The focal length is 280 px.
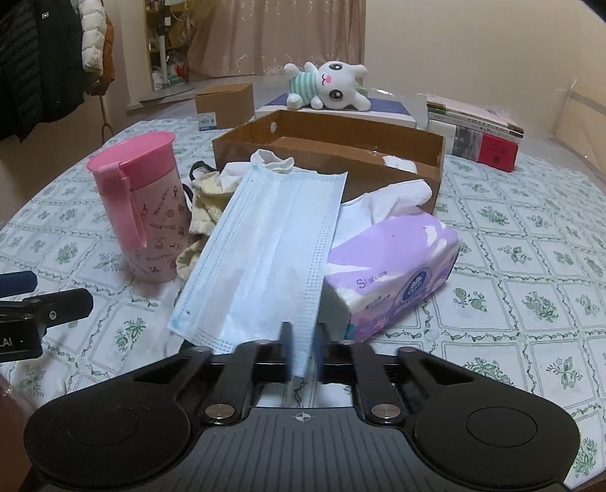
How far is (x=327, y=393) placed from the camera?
185 millimetres

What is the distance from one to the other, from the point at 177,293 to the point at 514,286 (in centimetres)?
35.5

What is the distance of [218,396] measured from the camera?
61 mm

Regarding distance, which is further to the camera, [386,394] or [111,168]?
[111,168]

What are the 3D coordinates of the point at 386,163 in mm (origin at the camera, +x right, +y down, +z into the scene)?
(129, -151, 406)

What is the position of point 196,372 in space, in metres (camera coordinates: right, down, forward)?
(-0.030, 0.032, 0.073)

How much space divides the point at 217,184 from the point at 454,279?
255 millimetres

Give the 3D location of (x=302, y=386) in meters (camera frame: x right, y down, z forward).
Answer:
(0.000, 0.089, 0.190)

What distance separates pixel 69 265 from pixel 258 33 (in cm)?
216.9

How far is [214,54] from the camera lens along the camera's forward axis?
1744 millimetres

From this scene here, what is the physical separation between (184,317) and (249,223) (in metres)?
0.078

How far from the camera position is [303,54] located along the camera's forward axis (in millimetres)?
1701

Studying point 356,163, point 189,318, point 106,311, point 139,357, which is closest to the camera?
point 189,318

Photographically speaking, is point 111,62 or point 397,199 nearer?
point 397,199

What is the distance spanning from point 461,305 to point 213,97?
0.684 meters

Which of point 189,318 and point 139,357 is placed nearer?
point 189,318

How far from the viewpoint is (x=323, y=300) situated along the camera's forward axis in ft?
0.611

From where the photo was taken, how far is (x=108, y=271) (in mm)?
276

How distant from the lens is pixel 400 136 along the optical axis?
0.460 m

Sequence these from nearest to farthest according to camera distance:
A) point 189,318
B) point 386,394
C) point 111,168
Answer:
1. point 386,394
2. point 189,318
3. point 111,168

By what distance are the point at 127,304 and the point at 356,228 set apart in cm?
22.9

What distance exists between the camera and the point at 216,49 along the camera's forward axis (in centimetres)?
171.3

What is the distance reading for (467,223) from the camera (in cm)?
33.7
